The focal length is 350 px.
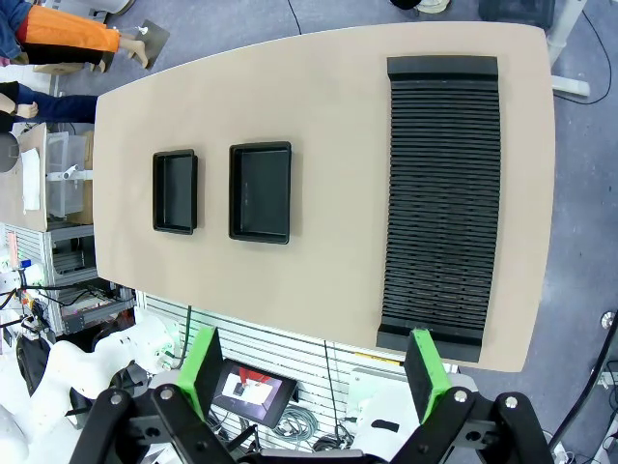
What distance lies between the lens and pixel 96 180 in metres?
0.945

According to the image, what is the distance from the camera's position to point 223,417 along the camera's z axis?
1010 mm

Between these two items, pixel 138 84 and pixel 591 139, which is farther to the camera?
pixel 591 139

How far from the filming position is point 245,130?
0.676 m

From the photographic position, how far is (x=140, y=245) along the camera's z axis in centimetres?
87.3

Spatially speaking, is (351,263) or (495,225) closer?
(495,225)

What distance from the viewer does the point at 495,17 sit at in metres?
1.057

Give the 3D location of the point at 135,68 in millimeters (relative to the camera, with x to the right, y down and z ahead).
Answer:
(-1244, -1245, 2045)

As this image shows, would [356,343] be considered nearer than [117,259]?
Yes

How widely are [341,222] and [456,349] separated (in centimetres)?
29.6

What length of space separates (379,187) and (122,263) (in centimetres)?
78.1

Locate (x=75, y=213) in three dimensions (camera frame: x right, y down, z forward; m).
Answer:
(-1.571, -0.191, 1.955)

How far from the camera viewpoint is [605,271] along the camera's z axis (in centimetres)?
107.0

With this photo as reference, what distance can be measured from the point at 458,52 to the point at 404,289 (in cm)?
41.3

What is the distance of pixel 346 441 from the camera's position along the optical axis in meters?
0.801

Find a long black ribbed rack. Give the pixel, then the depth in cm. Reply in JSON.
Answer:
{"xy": [438, 193], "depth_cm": 51.4}

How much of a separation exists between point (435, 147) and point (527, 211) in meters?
0.182

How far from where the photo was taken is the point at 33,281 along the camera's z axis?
4.978 feet
